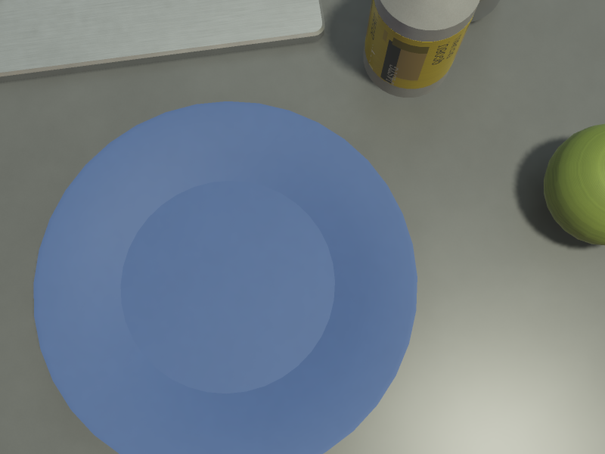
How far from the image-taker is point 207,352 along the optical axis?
17.90 inches

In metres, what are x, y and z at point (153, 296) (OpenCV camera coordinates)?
(-0.098, 0.046, 0.463)

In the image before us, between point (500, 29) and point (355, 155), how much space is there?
0.151 m

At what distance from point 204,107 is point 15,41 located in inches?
5.80

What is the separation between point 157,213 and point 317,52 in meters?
0.164

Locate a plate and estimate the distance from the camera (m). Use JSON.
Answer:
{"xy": [225, 285], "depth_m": 0.465}

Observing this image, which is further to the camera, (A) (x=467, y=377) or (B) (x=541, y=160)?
(B) (x=541, y=160)

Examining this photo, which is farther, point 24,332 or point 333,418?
point 24,332

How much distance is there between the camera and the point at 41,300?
1.475ft

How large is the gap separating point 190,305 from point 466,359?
184 mm

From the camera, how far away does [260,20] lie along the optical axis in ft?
1.644

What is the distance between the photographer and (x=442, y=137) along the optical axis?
0.492 metres

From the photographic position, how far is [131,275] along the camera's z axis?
467 millimetres

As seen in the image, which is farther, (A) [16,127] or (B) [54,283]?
(A) [16,127]

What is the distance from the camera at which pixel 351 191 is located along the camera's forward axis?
0.470m

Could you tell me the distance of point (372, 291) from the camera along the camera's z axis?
1.495 feet

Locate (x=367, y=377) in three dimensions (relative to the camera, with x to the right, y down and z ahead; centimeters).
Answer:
(4.1, 9.5, 43.9)

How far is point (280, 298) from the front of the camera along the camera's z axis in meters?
0.463
